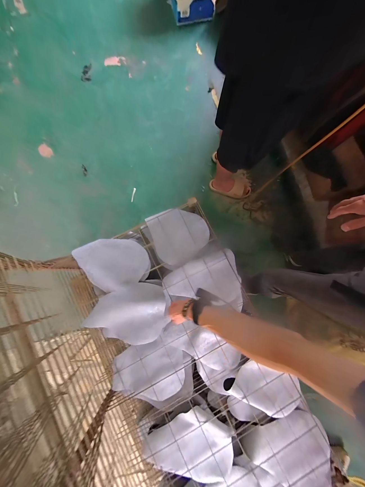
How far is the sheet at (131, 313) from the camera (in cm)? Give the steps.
Edge pixels: (84, 320), (169, 320)
Physical size ≈ 33.6 cm
Size in pixels = 169 - 84 = 85 px
Focal length ≈ 170 px
Distance from the camera = focal length × physical size / size in pixels = 170 × 33.6 / 85 = 67.2 cm
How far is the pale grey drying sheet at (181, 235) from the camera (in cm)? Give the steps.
Edge pixels: (154, 248), (208, 227)
Physical size ≈ 25.3 cm
Size in pixels = √((208 - 154)² + (248 - 227)²) = 58 px
Distance from the camera = focal length × physical size / size in pixels = 170 × 25.3 / 58 = 74.2 cm
